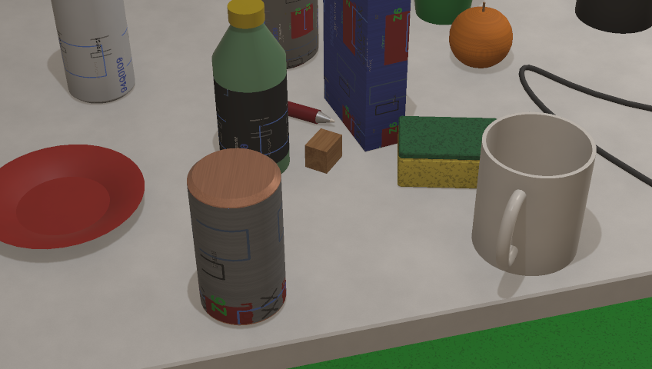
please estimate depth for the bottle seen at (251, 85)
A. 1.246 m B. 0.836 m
B
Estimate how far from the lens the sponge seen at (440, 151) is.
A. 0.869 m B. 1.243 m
A
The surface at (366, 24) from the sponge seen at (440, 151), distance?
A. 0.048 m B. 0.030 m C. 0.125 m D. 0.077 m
C
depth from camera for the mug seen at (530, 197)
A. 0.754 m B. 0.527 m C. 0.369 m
A
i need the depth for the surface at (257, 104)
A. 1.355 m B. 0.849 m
B
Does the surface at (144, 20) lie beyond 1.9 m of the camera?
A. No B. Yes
A
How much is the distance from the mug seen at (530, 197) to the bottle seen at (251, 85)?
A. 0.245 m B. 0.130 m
A
